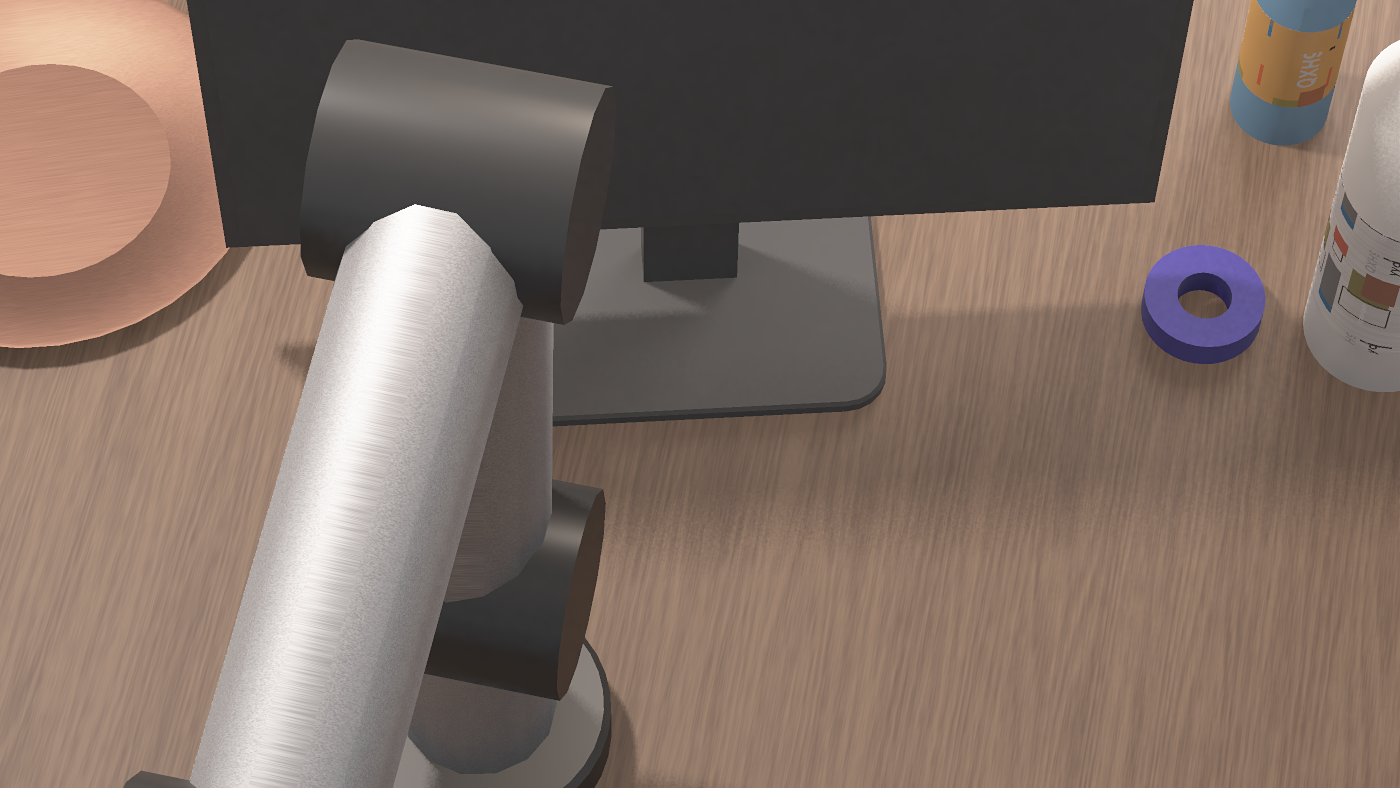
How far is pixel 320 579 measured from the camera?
67.03 inches

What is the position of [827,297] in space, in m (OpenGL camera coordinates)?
(0.075, 0.057, -2.368)

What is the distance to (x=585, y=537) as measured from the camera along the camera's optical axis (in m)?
2.035

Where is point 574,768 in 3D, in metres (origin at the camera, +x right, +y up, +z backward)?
(-0.068, -0.202, -2.179)

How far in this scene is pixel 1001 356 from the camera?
2360 mm

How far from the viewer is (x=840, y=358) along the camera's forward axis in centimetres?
234.6

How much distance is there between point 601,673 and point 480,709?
0.117 meters

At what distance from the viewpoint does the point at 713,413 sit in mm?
2329

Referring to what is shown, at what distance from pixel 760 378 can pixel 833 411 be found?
0.046 metres

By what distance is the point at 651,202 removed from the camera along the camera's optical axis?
7.489 ft

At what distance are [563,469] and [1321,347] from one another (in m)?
0.446

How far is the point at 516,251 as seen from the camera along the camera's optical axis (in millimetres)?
1770

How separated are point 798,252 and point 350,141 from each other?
0.647m

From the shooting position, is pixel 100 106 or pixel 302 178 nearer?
pixel 302 178

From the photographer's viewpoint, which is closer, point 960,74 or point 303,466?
point 303,466

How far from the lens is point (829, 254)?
2383 millimetres

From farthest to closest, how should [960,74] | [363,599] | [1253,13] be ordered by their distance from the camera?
[1253,13] > [960,74] > [363,599]
